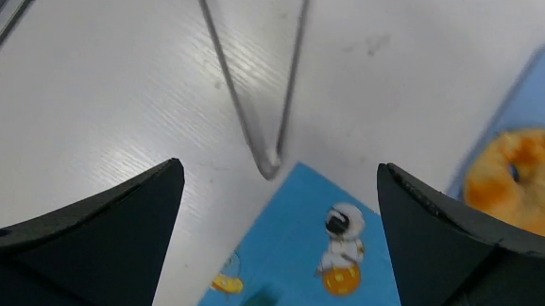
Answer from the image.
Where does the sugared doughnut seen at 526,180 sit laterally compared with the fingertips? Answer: Probably 21.2 cm right.
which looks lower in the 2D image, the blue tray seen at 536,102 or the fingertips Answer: In the 2D image, the fingertips appear lower than the blue tray seen at 536,102.
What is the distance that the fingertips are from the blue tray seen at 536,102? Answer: The blue tray seen at 536,102 is 31.1 cm away.
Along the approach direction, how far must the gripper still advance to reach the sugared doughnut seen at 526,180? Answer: I'd say 9.0 cm.
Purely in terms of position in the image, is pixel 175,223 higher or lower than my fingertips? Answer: In the image, pixel 175,223 appears lower than the fingertips.
